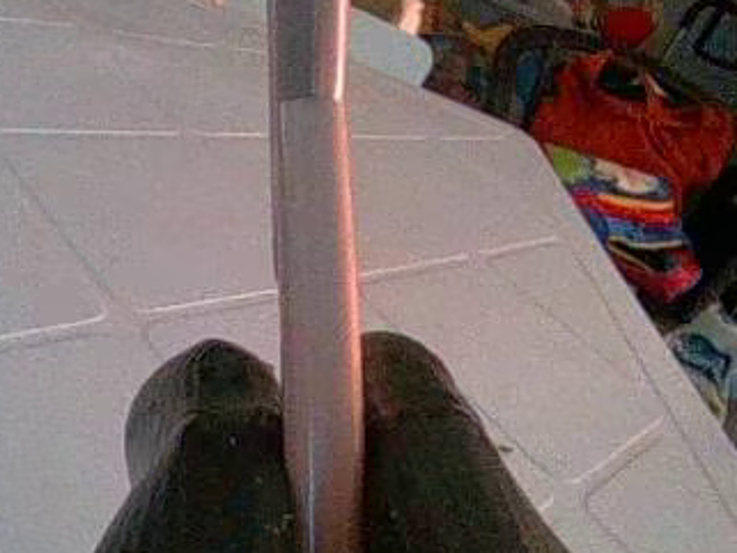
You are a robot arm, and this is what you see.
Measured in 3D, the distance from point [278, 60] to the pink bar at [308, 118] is 6 mm.
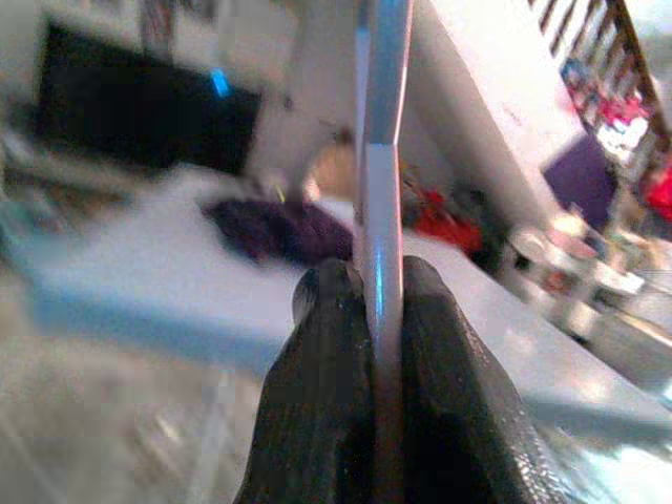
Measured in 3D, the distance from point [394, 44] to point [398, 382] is 60 mm.
